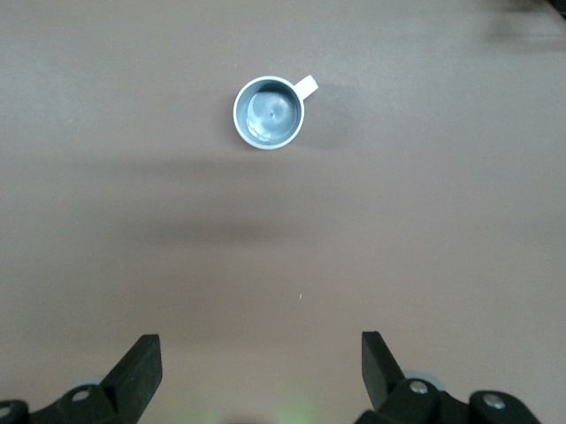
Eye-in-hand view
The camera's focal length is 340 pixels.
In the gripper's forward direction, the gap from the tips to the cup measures thirty-five centimetres.
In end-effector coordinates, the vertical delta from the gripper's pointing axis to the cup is eighteen centimetres up.
